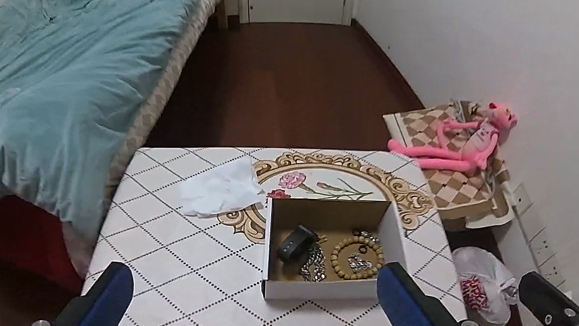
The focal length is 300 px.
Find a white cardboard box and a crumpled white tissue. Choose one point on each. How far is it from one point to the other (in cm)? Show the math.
White cardboard box: pixel (328, 289), depth: about 32.8 cm
Crumpled white tissue: pixel (220, 190), depth: about 48.5 cm
Difference in the image plane: about 18.0 cm
Depth difference = 48.5 - 32.8 = 15.7 cm
Total distance = sqrt(difference in the image plane^2 + depth difference^2) = sqrt(18.0^2 + 15.7^2) = 23.9 cm
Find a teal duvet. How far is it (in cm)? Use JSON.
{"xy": [22, 99], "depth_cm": 41.3}
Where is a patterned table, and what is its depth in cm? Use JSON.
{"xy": [203, 315], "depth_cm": 35.5}
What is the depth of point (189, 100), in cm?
145.2
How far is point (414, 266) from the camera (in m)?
0.387
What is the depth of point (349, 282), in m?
0.311
